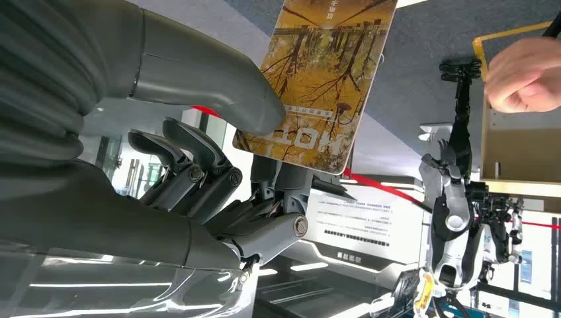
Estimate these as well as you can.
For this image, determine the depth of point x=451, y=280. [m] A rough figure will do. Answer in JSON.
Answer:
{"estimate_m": 1.5}
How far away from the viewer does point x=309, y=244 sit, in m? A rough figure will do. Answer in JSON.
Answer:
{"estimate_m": 7.8}
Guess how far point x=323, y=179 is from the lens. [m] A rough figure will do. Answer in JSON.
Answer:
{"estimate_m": 1.3}
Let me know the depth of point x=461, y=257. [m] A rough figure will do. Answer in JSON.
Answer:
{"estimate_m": 1.5}
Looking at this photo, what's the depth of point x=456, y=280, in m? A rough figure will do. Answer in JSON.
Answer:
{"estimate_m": 1.5}
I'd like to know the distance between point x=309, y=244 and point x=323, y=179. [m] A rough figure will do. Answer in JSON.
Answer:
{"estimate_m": 6.9}
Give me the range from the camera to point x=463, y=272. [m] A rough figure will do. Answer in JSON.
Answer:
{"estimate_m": 1.5}
